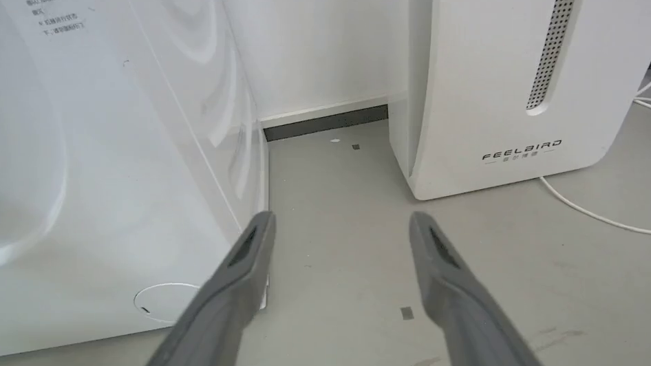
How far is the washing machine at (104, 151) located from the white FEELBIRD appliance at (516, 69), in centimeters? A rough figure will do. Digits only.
52

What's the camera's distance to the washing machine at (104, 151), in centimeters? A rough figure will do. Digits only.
31

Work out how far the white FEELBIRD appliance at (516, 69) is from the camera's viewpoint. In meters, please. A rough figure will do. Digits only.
0.48

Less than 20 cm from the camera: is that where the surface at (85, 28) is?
no

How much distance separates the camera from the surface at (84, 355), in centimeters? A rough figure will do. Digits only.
53

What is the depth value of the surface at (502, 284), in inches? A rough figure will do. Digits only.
21

